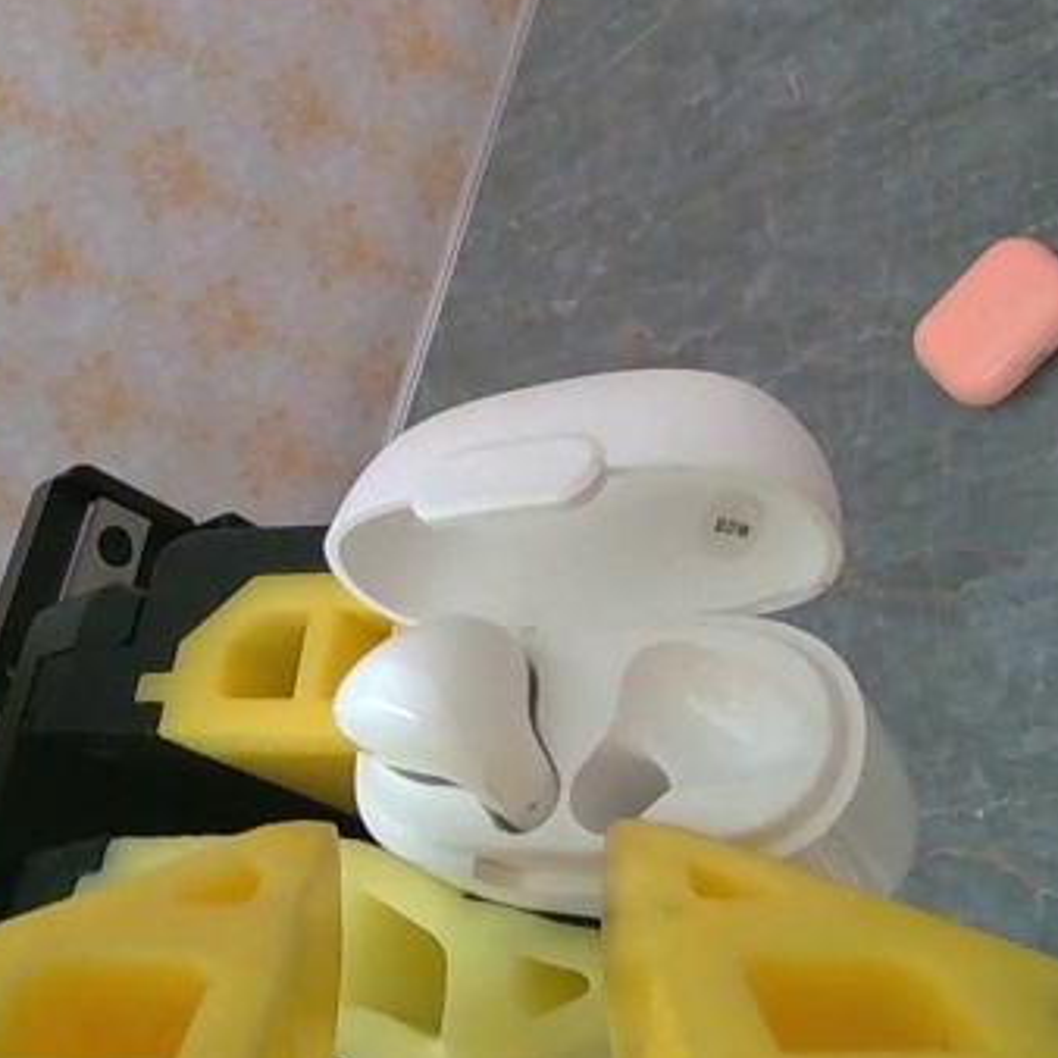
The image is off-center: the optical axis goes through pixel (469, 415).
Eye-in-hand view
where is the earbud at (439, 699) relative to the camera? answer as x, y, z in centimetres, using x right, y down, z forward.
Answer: -0.2, 2.2, 9.7
